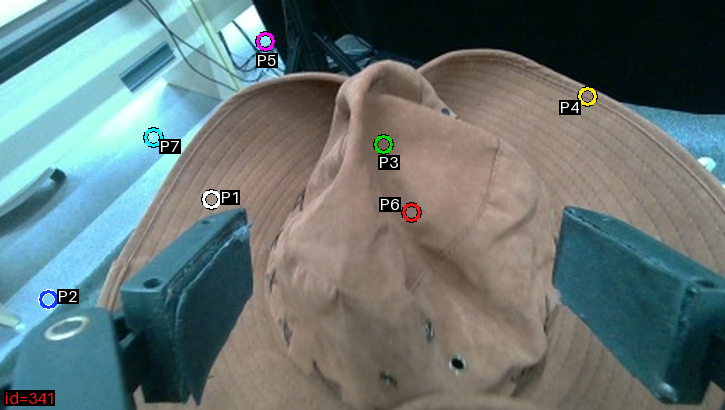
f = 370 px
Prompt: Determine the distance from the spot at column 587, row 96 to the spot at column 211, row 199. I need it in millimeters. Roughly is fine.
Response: approx. 290 mm

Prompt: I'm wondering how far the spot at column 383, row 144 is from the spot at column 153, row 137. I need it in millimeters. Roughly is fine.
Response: approx. 1777 mm

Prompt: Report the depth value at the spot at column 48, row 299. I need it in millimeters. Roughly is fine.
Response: approx. 1250 mm

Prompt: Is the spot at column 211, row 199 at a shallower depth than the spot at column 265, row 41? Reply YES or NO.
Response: YES

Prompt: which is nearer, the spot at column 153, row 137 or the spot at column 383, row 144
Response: the spot at column 383, row 144

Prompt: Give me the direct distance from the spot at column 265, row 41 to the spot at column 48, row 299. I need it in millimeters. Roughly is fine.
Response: approx. 1307 mm

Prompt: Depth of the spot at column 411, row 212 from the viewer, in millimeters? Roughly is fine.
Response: approx. 183 mm

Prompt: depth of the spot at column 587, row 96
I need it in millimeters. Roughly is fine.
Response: approx. 269 mm

